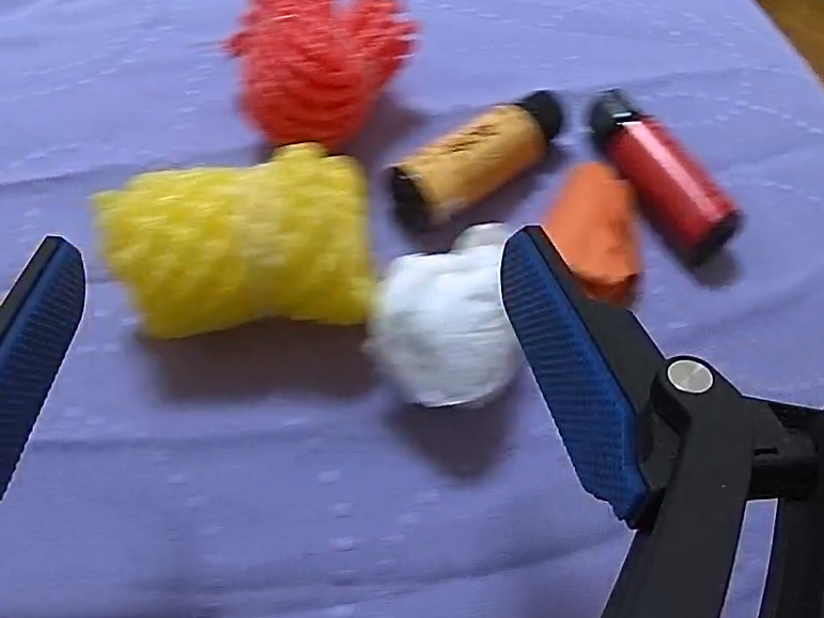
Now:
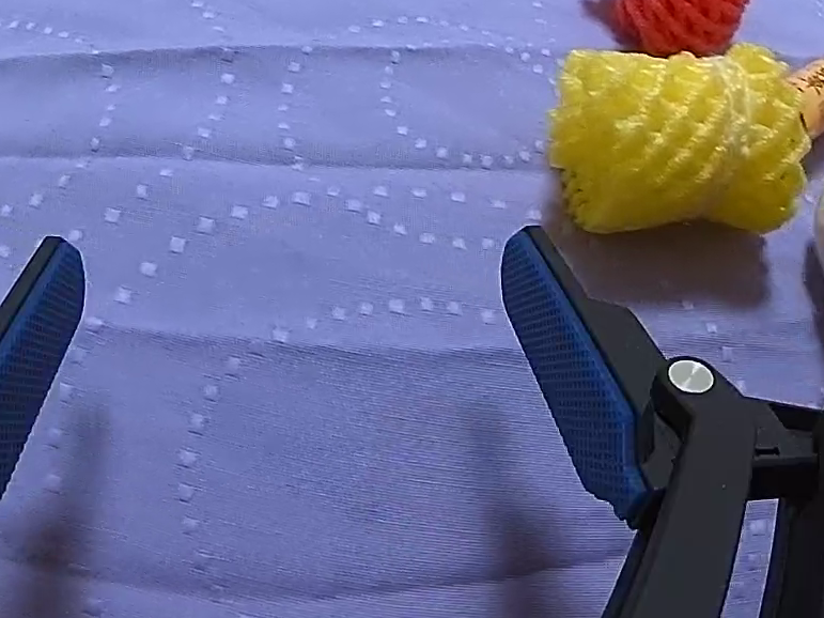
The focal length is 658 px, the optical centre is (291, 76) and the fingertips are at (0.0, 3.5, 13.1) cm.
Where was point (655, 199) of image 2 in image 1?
[186, 312]
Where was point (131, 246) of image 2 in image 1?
out of view
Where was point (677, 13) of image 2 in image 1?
[278, 109]
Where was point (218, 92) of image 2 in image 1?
out of view
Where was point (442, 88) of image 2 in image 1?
[78, 209]
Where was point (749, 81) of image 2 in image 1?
[278, 189]
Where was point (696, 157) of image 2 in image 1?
[216, 271]
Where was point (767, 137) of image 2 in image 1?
[294, 244]
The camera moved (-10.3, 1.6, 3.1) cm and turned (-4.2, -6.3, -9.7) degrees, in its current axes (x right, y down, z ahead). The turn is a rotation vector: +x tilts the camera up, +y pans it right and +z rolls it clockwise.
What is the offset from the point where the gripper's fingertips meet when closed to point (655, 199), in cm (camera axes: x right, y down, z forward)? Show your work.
Same point in image 1: (186, 312)
Lens distortion: too large to triangulate
Estimated depth ≈ 13.5 cm
Right of the camera ≈ 8.5 cm
Down from the camera ≈ 2.9 cm
Offset = (right, down, depth) − fingertips = (8.5, 2.9, 13.5) − (0.0, 3.5, 13.1) = (8.5, -0.6, 0.4) cm
Between the fingers? no
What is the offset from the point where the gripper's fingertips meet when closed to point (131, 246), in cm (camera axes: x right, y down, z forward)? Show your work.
Same point in image 1: out of view, so can't triangulate
Estimated depth ≈ 15.7 cm
Right of the camera ≈ -4.0 cm
Down from the camera ≈ 4.2 cm
Offset = (right, down, depth) − fingertips = (-4.0, 4.2, 15.7) − (0.0, 3.5, 13.1) = (-4.0, 0.7, 2.6) cm
Between the fingers? no
